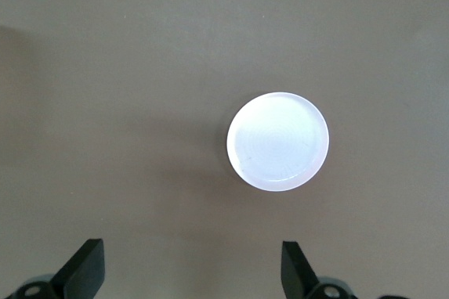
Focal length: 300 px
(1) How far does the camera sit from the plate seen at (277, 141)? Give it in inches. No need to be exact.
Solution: 22 in or so.
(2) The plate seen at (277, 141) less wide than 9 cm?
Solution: No
